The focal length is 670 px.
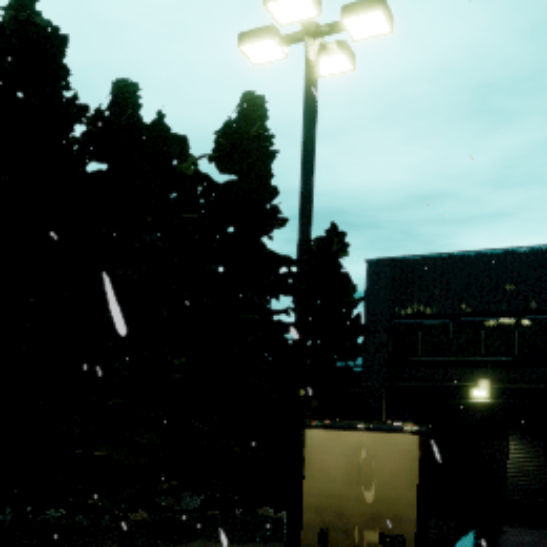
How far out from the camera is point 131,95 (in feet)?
70.1

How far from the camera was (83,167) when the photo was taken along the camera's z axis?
67.1 ft

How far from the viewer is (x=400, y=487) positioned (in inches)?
453

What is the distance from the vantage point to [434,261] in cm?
2756

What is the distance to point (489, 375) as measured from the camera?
25756mm

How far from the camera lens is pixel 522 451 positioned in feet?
81.8

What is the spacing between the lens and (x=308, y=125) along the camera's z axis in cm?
1179

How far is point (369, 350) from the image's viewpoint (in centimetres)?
2756

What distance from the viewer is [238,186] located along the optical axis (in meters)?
22.4
